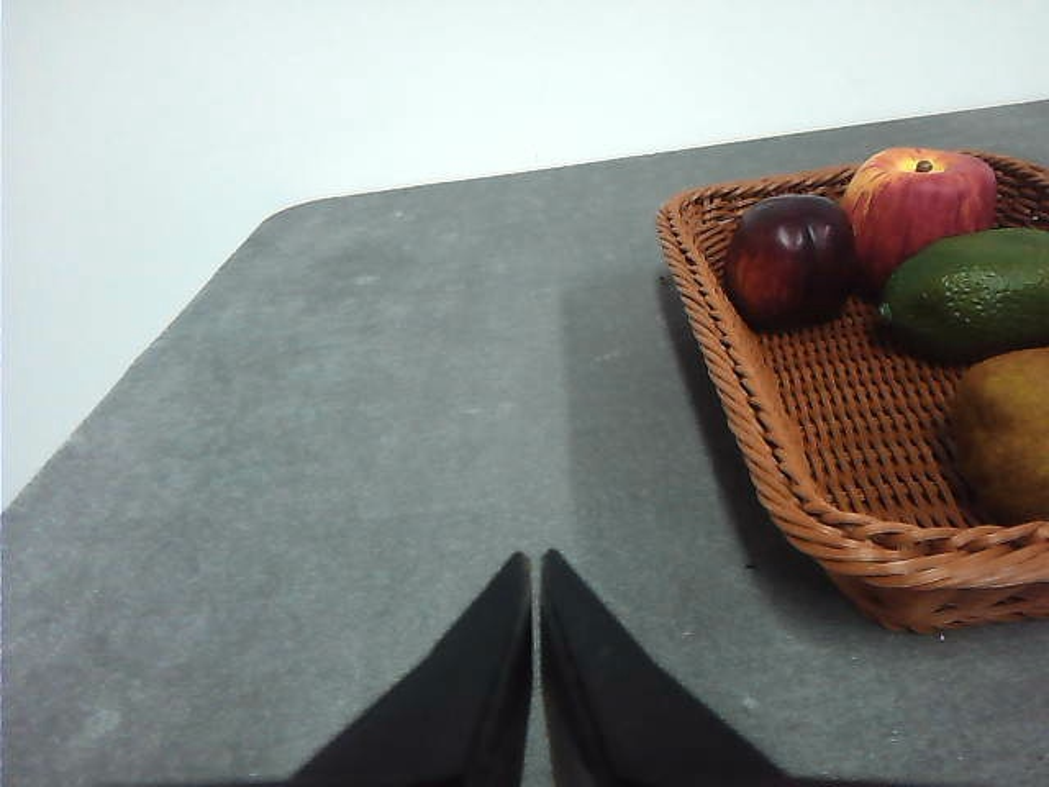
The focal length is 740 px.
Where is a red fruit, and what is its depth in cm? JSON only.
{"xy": [918, 200], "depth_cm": 34.5}
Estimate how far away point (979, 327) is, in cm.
30.9
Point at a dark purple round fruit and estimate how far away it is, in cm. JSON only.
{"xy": [789, 259], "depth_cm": 34.8}
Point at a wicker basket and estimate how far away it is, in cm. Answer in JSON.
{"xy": [785, 445], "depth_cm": 22.8}
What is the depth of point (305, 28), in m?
0.646
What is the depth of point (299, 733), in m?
0.235
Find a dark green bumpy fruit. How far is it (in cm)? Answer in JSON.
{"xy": [971, 292], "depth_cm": 30.8}
